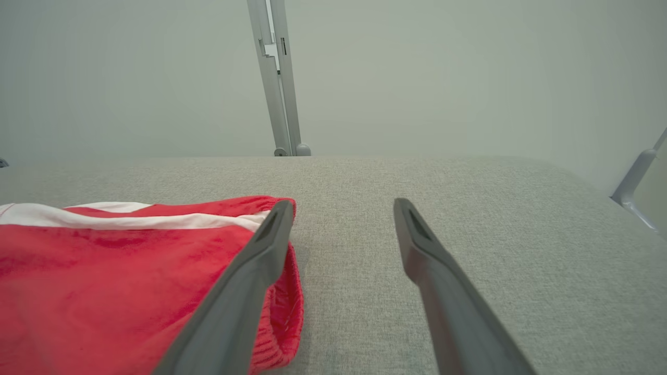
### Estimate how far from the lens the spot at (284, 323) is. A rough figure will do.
The depth is 0.16 meters.

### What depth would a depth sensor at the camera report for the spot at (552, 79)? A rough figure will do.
Roughly 0.58 meters.

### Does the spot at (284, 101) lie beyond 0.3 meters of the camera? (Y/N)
Y.

